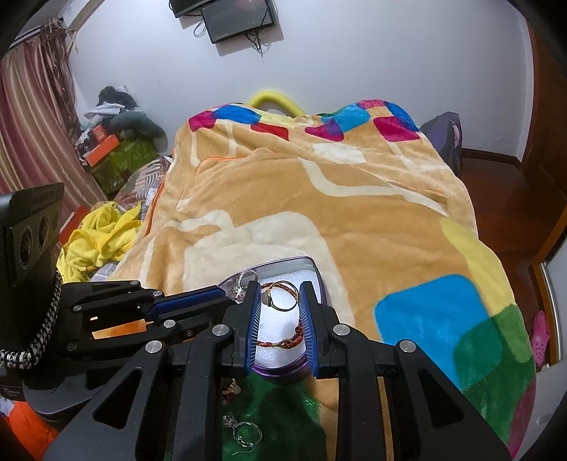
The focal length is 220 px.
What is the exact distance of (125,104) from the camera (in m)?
1.185

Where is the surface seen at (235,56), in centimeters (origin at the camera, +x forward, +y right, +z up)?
(100.0, -24.8, 109.6)

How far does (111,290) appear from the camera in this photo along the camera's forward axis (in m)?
0.120

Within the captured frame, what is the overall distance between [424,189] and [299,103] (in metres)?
1.143

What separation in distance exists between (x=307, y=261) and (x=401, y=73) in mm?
1398

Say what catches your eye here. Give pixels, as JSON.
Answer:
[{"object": "gold ring", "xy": [282, 300]}, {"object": "braided bracelet", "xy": [284, 342]}]

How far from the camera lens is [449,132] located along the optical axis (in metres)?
0.837

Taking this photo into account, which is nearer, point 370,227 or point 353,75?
point 370,227

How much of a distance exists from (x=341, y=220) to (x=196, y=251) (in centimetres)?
17.7

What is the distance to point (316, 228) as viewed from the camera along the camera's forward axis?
0.777 feet

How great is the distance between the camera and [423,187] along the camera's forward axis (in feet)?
1.137

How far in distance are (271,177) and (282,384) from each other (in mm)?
247

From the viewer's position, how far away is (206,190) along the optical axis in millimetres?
332

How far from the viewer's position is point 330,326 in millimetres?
84

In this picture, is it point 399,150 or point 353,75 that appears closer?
point 399,150

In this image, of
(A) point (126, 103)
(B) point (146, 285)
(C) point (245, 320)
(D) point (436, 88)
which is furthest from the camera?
(A) point (126, 103)

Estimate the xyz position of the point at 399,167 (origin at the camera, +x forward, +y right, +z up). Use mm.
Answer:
(411, 272, 149)

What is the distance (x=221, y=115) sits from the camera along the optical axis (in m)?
0.571
